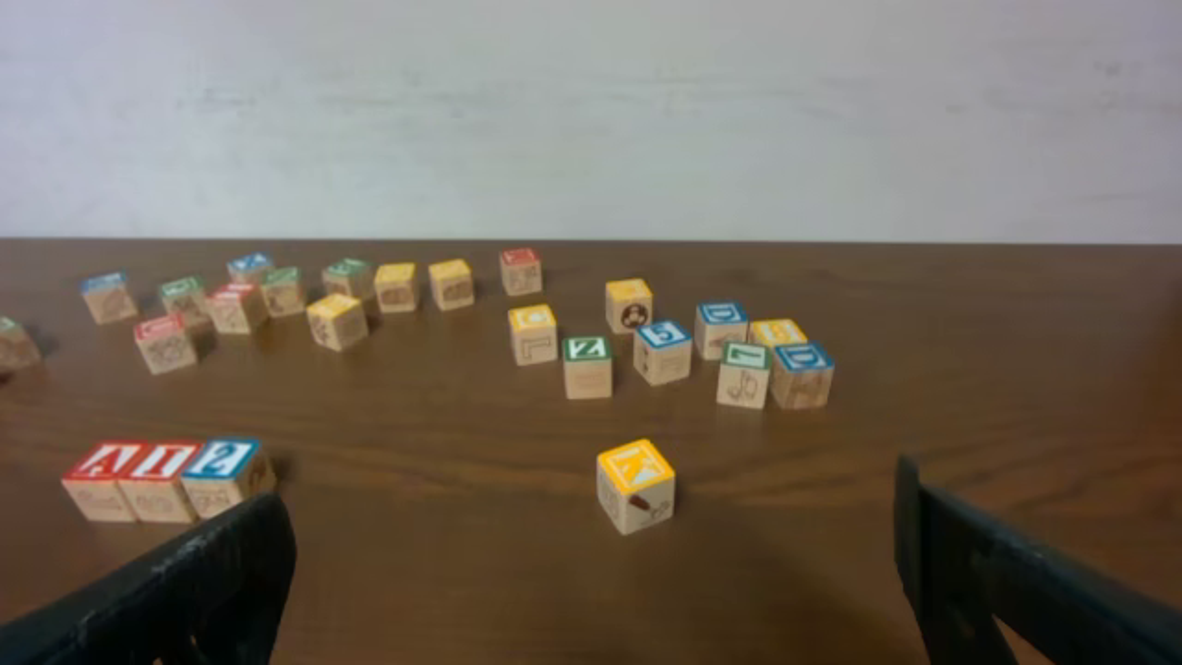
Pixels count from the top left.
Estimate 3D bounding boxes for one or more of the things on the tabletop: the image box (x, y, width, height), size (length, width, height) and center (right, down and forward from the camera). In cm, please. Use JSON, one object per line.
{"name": "wooden alphabet block", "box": [597, 440, 79, 96], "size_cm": [3.2, 3.0, 3.2], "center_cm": [2.2, 8.1, 30.7]}

